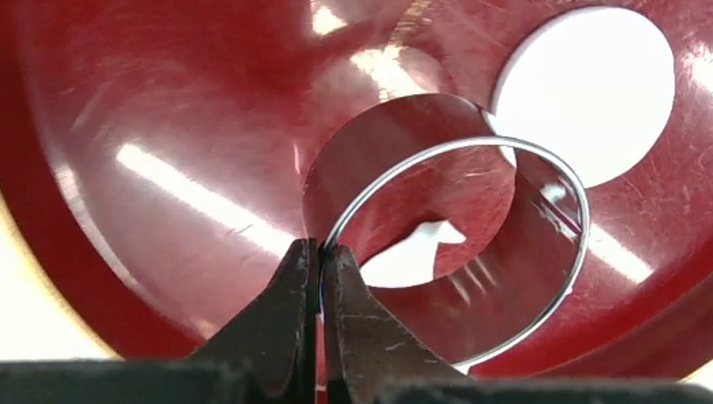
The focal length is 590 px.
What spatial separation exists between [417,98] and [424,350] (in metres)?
0.092

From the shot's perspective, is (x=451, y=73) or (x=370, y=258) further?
(x=370, y=258)

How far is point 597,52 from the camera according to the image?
18.9 cm

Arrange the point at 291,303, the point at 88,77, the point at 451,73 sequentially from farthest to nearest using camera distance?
1. the point at 451,73
2. the point at 88,77
3. the point at 291,303

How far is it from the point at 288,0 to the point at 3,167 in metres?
0.092

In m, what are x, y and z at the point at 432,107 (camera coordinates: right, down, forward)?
(0.019, -0.024, 0.152)

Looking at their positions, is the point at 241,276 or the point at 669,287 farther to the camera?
the point at 669,287

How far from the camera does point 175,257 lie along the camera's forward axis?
7.93 inches

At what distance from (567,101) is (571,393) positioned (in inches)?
6.93

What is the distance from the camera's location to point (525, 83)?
19.0 centimetres

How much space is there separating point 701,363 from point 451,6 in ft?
0.576

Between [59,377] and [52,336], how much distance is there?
0.205 meters

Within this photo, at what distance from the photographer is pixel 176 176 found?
18.8 cm

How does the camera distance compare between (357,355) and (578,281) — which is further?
(578,281)

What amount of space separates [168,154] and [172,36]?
0.038 m

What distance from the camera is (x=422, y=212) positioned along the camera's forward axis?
0.209 meters

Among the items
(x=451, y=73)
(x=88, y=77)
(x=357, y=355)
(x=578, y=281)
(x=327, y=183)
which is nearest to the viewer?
(x=357, y=355)

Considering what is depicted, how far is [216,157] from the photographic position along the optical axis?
187 millimetres

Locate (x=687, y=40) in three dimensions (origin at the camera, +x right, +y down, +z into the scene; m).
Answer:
(0.108, -0.053, 0.197)

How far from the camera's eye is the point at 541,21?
18.4 cm

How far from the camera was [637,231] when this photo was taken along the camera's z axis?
0.232 meters

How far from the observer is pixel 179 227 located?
197 mm

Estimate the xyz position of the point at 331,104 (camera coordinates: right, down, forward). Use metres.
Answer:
(-0.008, -0.031, 0.185)
